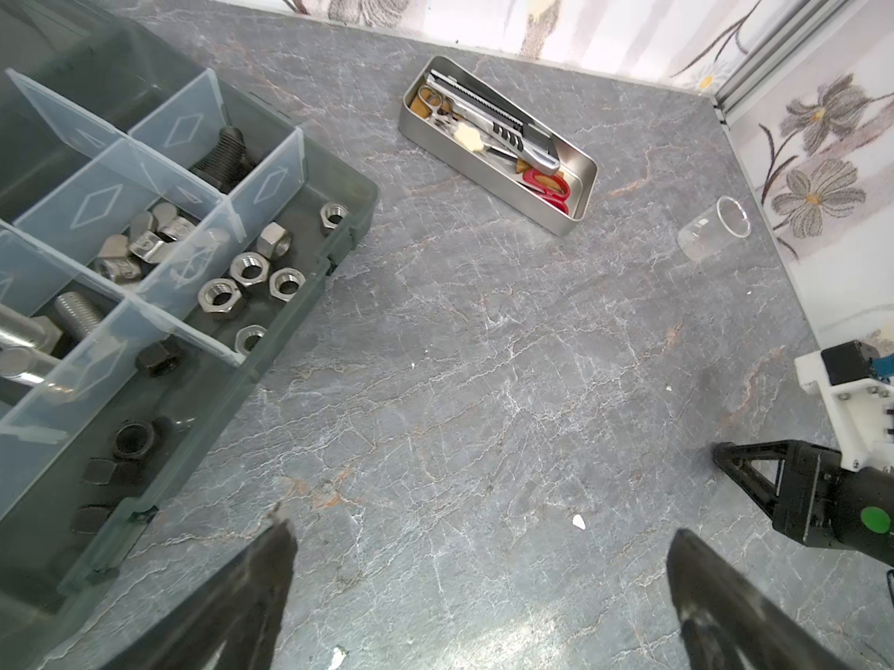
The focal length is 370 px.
<question>How far across, left or right, is the larger silver screw located at (78, 312) from the jaws? Use a full sentence.</question>
<answer>The horizontal offset in the image from the tool tip to the larger silver screw located at (78, 312) is 23.5 cm left.</answer>
<question>I want to know how far the dark grey organizer box located at (82, 149) is from the camera. Use a full sentence.</question>
<answer>The image puts the dark grey organizer box located at (82, 149) at a depth of 25.2 cm.</answer>
<question>how far is the black nut located at (160, 357) off the gripper centerline, left or right? Use a full sentence.</question>
<answer>The left/right displacement of the black nut located at (160, 357) relative to the tool tip is 18.9 cm left.</answer>
<question>Project the fingertip-to-silver nut located at (219, 294) vector onto the approach axis: how long is it? Use a full sentence.</question>
<answer>The approach depth from the fingertips to the silver nut located at (219, 294) is about 18.5 cm.</answer>
<question>what sideways move puts the gripper in line with the silver nut located at (219, 294)? Use a full sentence.</question>
<answer>Taken left-right from the claw, the silver nut located at (219, 294) is located 17.9 cm left.</answer>
<question>How far forward, along the gripper's axis, is the larger silver screw located at (78, 312) from the tips of the jaws? Use a full sentence.</question>
<answer>The forward distance from the fingertips along the gripper's axis to the larger silver screw located at (78, 312) is 14.3 cm.</answer>
<question>Left or right: which way must the jaws travel to line up with the dark grey organizer box located at (82, 149)? Use a full sentence.</question>
<answer>To center on the dark grey organizer box located at (82, 149), the arm must translate left.</answer>
